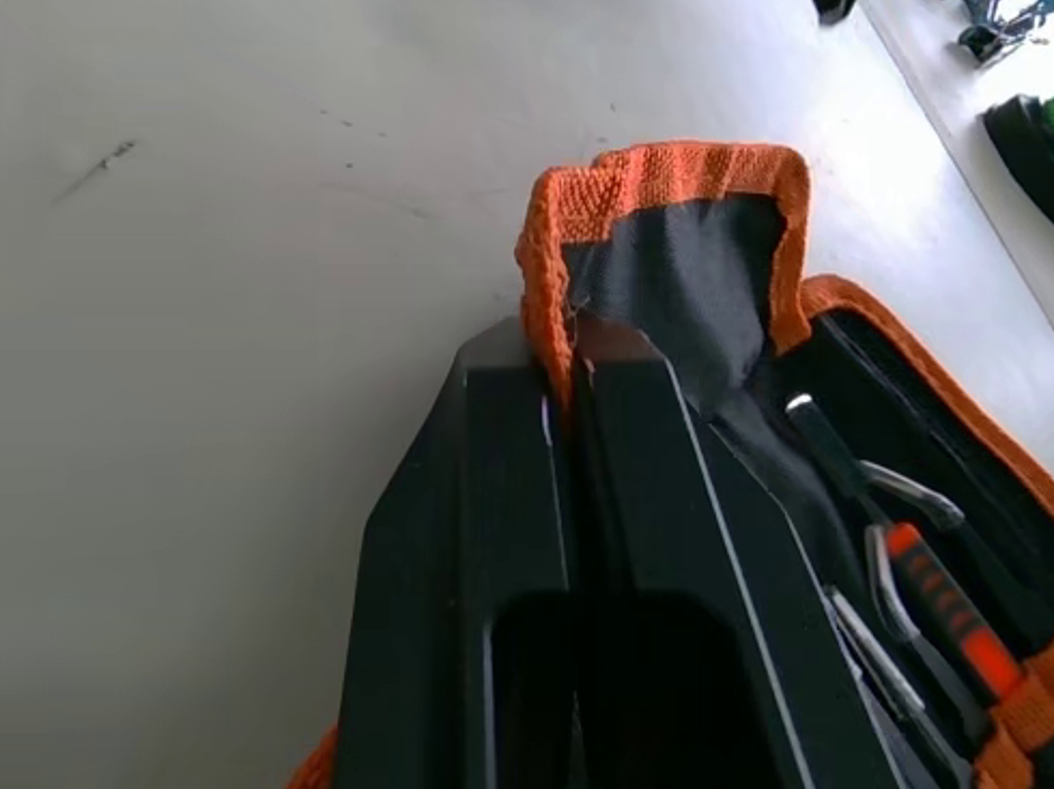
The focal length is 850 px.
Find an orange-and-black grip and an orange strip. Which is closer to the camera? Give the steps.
Orange-and-black grip: pixel (958, 620), depth: about 15.1 cm
Orange strip: pixel (824, 291), depth: about 17.4 cm
Comparison: 15.1 < 17.4
Closer: orange-and-black grip
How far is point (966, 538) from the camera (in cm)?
15.9
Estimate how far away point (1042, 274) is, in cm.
30.7
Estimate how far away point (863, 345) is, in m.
0.172
